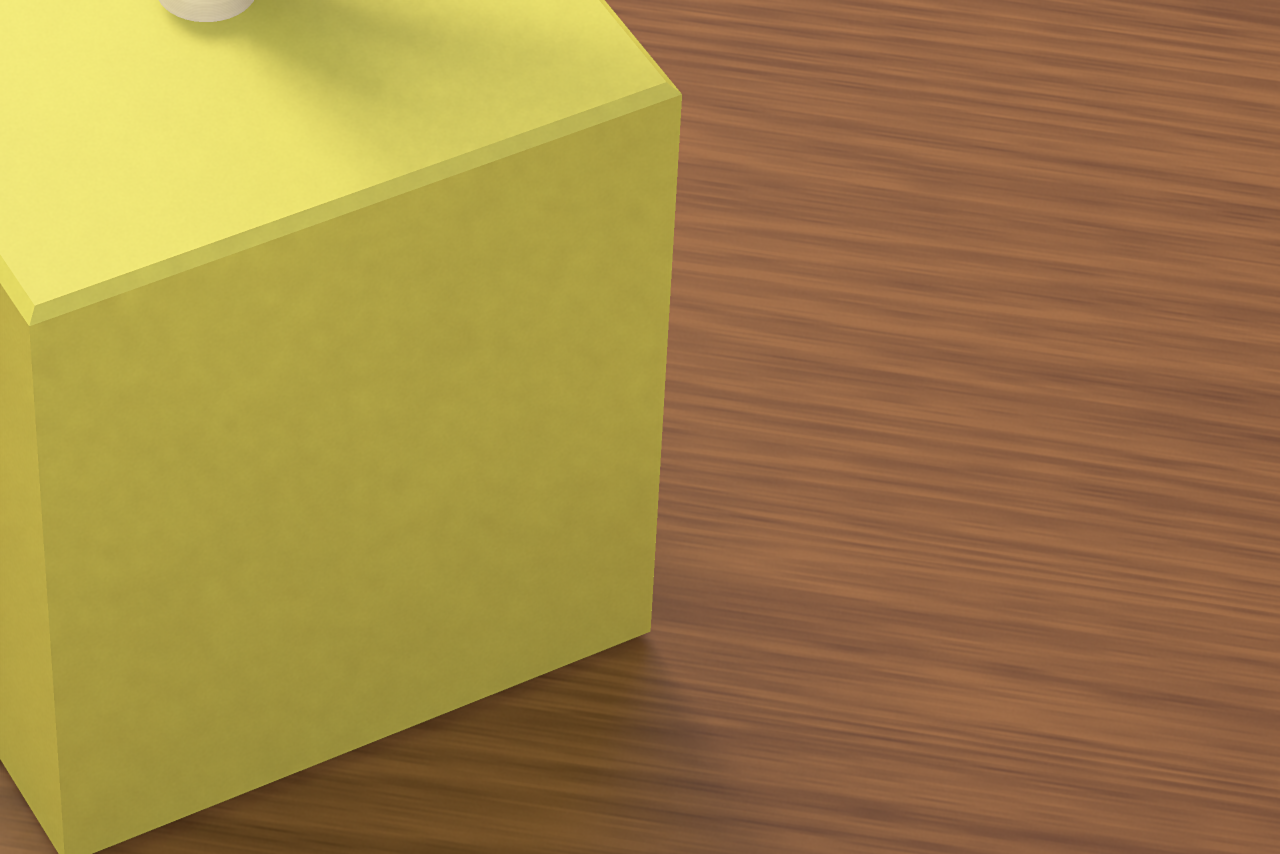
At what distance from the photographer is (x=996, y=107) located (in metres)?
1.076

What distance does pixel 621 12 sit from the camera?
3.585 ft

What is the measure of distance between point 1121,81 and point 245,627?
0.877 feet

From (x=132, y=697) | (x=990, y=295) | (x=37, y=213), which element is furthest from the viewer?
(x=990, y=295)

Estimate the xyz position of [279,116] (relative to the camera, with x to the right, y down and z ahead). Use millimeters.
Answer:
(-60, -52, 861)

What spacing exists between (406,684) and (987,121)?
20.6 centimetres

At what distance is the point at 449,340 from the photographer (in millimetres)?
883

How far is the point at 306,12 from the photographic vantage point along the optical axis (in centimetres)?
87.9

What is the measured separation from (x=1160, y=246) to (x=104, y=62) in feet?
0.876

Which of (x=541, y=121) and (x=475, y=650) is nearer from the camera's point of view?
(x=541, y=121)

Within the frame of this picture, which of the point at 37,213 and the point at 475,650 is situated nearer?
the point at 37,213

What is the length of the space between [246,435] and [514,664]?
0.334 ft

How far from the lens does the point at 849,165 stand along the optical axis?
106.3 cm

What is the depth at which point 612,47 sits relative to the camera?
876 mm

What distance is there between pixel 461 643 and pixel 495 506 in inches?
1.34

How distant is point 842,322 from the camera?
103.1 cm

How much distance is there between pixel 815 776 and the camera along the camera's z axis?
0.949 metres

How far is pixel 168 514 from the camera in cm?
87.6

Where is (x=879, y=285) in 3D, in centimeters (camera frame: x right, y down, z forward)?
(4.8, -2.8, 103.9)

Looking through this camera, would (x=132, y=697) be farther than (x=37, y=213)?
Yes

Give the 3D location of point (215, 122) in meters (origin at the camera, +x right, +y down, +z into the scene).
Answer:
(-0.070, -0.050, 0.859)

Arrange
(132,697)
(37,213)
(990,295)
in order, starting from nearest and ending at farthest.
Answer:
(37,213) → (132,697) → (990,295)

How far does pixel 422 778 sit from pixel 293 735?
0.027 m
